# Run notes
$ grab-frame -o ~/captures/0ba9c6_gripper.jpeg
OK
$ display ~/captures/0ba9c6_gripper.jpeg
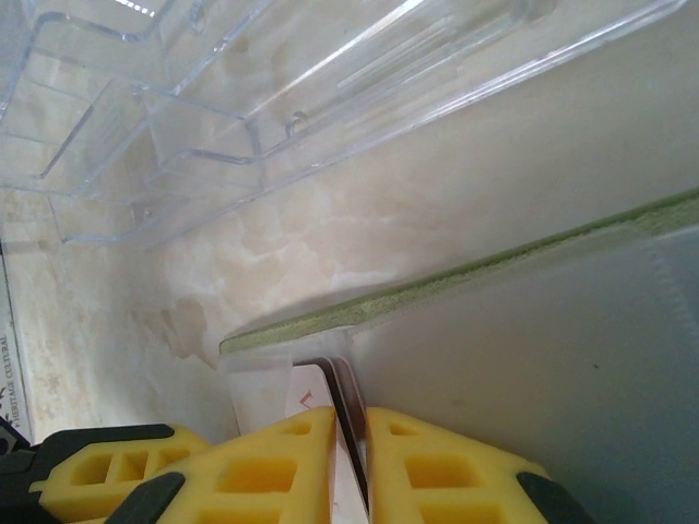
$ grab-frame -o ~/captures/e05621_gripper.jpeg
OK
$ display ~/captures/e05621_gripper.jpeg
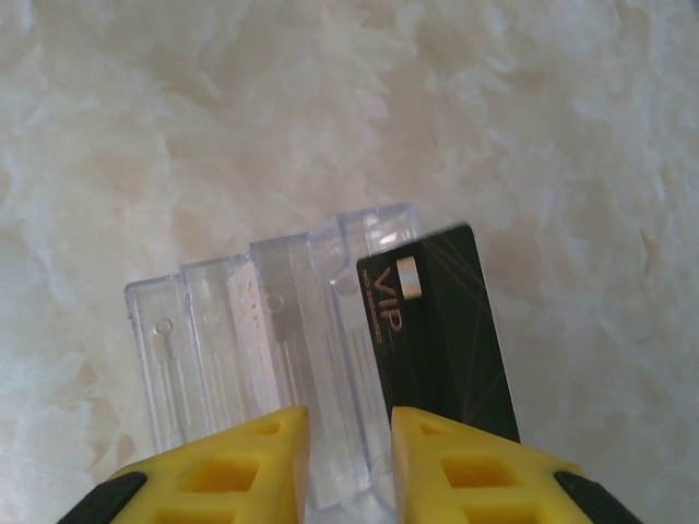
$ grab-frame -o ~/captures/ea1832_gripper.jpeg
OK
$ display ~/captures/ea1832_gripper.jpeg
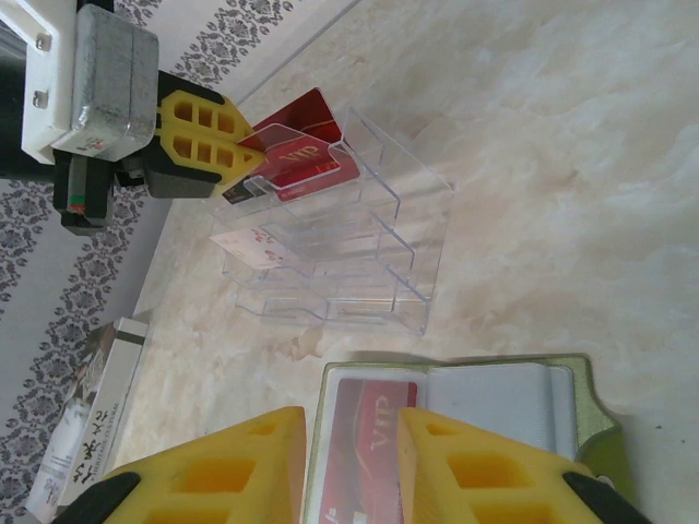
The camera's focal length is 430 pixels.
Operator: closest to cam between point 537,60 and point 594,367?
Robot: point 594,367
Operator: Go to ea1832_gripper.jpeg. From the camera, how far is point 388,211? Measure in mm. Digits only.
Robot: 332
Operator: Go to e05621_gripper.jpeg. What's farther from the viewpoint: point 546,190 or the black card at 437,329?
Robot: point 546,190
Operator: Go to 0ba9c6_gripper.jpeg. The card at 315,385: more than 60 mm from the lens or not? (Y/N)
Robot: Y
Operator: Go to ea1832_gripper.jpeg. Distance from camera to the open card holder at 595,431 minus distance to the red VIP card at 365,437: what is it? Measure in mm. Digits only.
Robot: -67
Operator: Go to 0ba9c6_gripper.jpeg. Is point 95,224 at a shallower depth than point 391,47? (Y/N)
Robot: N
